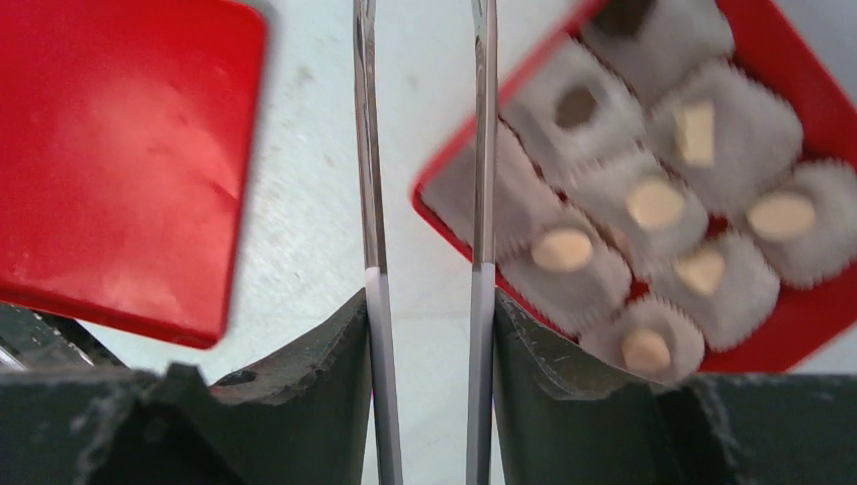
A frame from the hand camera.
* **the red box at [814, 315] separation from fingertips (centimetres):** 28.2
